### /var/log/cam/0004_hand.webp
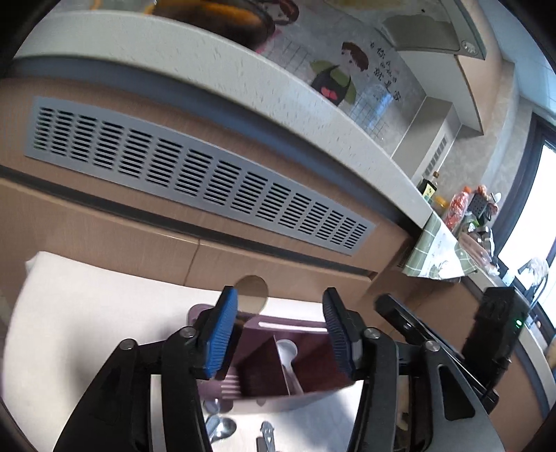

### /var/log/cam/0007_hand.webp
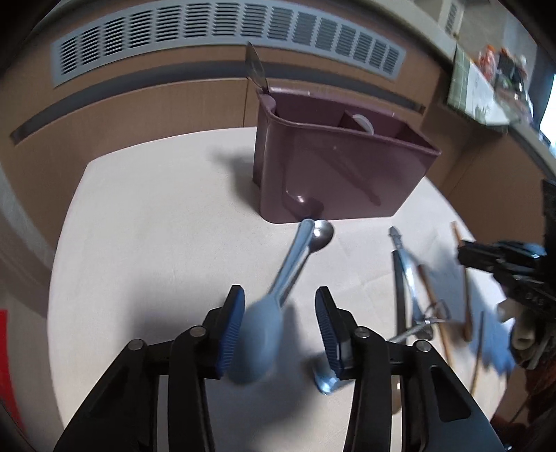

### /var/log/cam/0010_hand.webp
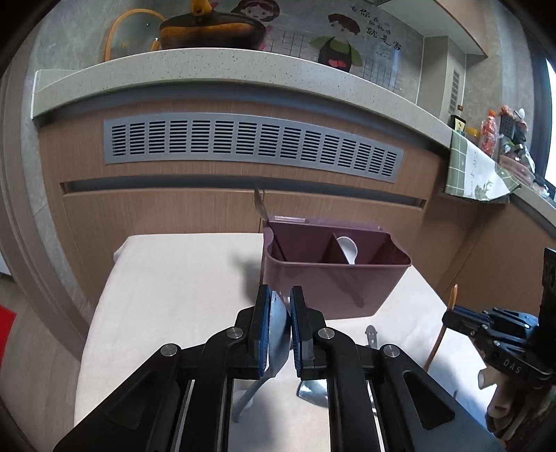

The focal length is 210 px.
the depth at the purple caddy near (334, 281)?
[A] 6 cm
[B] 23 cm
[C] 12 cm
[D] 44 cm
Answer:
B
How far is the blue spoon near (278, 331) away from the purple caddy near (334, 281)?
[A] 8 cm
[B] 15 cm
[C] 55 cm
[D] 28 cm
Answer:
B
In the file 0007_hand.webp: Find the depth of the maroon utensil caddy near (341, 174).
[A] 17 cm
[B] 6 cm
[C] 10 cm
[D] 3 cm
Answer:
A
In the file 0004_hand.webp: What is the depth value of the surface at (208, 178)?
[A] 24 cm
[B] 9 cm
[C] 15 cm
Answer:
A
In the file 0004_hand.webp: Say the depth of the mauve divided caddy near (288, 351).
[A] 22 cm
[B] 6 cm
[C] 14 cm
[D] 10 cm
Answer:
A
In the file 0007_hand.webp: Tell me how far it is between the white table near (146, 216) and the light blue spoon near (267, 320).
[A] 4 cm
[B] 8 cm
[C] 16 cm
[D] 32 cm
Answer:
C
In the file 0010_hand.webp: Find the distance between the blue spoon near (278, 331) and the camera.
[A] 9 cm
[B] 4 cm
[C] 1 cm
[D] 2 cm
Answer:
A
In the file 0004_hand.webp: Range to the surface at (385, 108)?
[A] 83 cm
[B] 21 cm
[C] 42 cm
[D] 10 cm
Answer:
A
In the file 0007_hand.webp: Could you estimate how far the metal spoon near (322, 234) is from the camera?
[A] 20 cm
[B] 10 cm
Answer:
A
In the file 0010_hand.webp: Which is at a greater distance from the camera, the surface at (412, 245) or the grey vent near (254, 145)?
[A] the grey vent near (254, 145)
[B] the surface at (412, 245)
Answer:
B
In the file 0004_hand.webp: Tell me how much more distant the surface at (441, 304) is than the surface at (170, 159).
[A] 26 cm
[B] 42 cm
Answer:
B
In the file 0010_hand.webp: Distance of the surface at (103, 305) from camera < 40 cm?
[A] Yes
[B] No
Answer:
A
